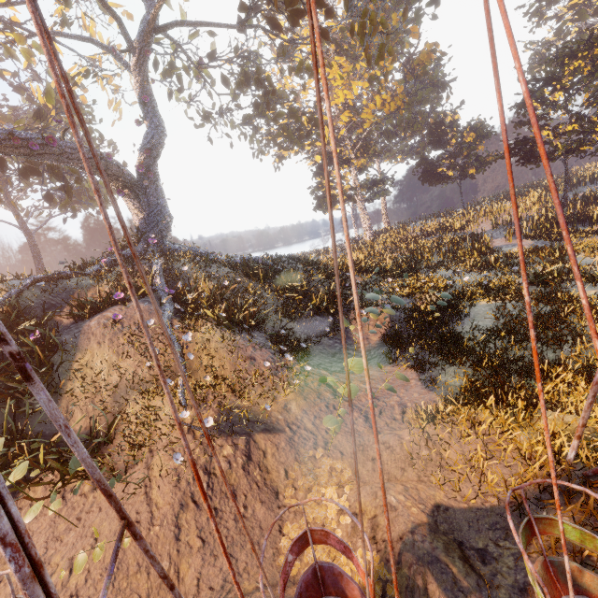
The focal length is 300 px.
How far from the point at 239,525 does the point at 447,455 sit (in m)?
4.04

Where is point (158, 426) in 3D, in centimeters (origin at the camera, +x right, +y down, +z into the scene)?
(-319, 289, 679)

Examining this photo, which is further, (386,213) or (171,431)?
(386,213)

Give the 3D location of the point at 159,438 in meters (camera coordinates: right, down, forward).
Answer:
(-3.03, 3.03, 6.48)

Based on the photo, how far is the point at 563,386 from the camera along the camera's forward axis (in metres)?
7.04

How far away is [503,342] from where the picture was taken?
9.42 metres

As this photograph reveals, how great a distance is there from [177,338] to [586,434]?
30.5 feet

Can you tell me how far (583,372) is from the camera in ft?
23.6

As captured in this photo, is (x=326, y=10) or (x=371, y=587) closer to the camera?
(x=371, y=587)

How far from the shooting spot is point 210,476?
6.09 metres

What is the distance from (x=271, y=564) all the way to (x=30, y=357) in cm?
858

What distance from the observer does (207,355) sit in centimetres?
865

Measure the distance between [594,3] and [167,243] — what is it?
62.1 m

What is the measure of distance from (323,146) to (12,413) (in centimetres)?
1034

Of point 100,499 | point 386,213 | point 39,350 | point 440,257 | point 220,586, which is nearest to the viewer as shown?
point 220,586

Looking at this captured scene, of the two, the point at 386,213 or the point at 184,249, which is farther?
the point at 386,213

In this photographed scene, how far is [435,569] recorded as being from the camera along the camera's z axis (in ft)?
12.8

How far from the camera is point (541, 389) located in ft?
7.42

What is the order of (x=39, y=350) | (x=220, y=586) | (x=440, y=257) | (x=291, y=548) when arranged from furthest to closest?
1. (x=440, y=257)
2. (x=39, y=350)
3. (x=220, y=586)
4. (x=291, y=548)

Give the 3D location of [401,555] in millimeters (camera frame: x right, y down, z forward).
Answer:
(1436, 3599, 4195)

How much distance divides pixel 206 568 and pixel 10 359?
503 cm

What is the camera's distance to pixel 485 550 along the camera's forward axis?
4.25 metres

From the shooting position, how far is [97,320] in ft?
30.6
